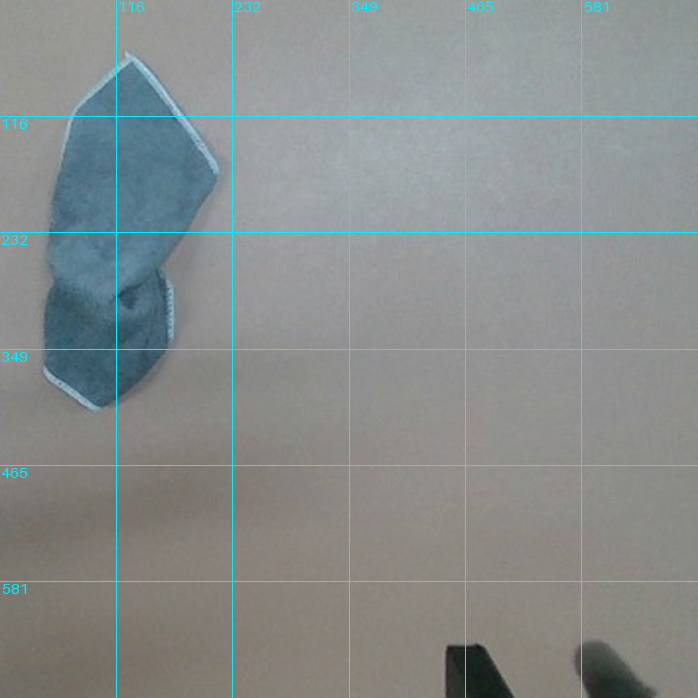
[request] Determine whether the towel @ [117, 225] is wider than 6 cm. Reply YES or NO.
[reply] YES
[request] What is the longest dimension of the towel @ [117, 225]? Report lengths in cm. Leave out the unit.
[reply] 25.3
